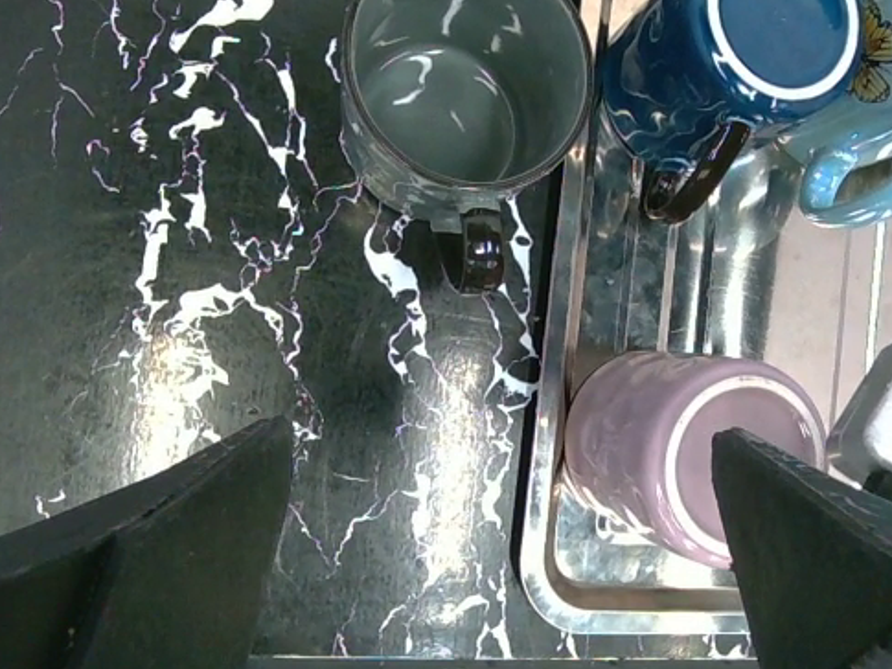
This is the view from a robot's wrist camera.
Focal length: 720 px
1. tcp to the metal tray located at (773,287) along the approach axis, how far
approximately 0.189 metres
2. Distance the end effector must still advance to come level with the mug located at (743,45)?
approximately 0.191 metres
3. Where does the metal tray sit laterally compared with the fingertips?
0.137 metres right
4. Horizontal alignment with the mug located at (743,45) requires moving which way, left or right?
right
